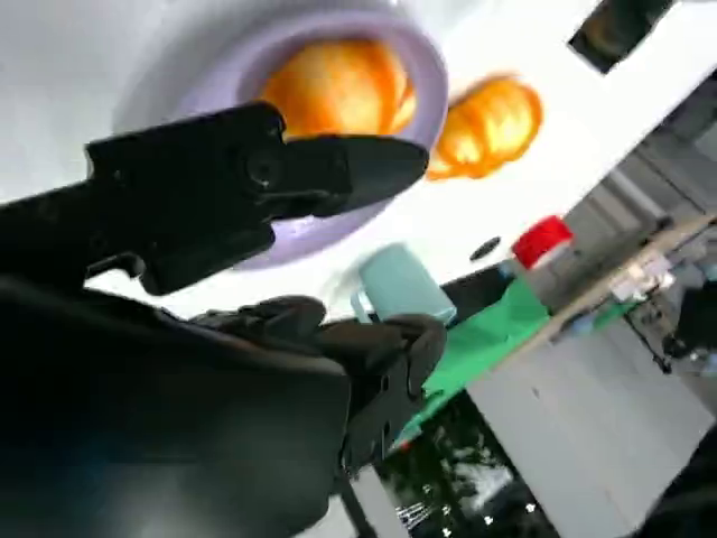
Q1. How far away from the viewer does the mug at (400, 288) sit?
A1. Approximately 46.5 cm.

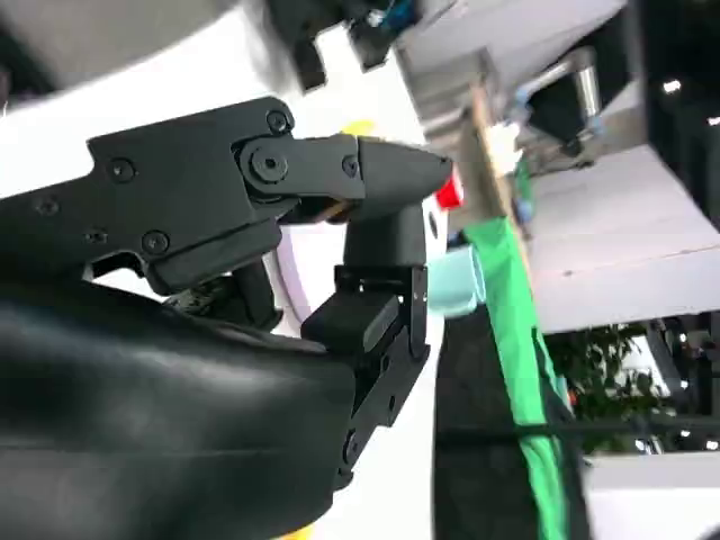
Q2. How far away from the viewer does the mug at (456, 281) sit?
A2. Approximately 56.9 cm.

